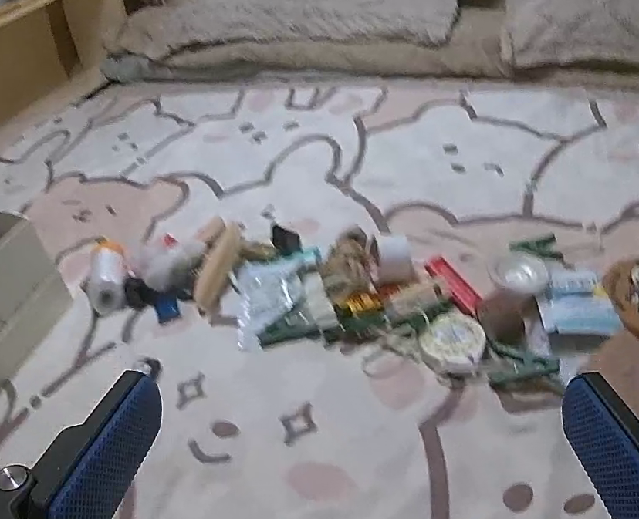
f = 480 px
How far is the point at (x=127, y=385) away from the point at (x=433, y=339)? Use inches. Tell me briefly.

roughly 11 inches

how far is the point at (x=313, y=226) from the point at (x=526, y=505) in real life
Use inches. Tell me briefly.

About 14 inches apart.

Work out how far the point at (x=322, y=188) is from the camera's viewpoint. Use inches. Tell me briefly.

22 inches from the camera.

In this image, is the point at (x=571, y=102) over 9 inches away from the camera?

yes

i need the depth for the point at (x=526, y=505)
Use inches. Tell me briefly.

Somewhere near 9 inches.

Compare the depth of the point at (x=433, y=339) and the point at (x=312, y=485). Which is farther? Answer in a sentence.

The point at (x=433, y=339) is the farther one.

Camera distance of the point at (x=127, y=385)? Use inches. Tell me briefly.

Maybe 4 inches.

